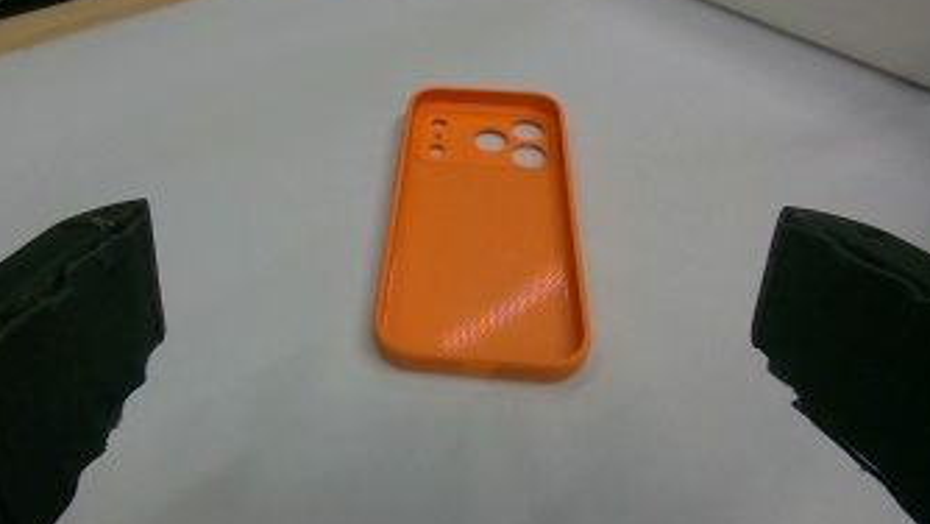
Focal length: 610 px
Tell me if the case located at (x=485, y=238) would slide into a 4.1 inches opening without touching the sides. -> Yes.
